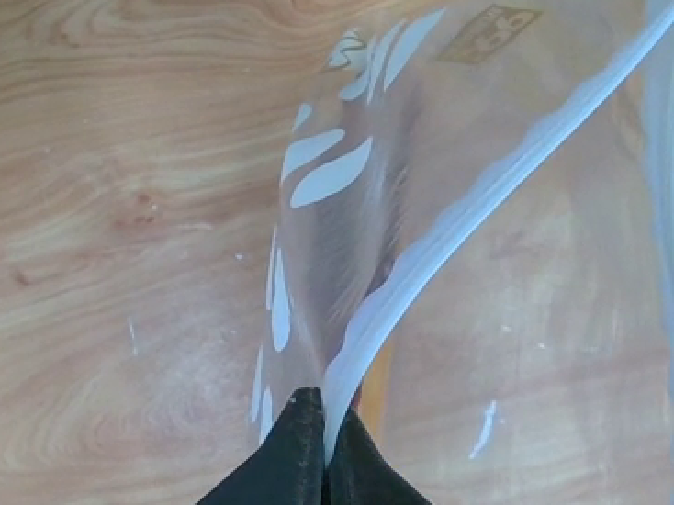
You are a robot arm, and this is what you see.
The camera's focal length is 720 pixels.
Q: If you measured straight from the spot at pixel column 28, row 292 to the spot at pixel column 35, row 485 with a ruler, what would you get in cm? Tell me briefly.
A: Straight line: 10.5 centimetres.
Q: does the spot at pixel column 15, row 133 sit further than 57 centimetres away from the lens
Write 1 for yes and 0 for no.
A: 0
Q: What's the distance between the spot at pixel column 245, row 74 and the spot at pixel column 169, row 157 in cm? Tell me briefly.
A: Looks like 5.8 centimetres.
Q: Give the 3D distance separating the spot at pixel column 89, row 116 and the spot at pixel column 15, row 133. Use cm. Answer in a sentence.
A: It comes to 4.0 centimetres.
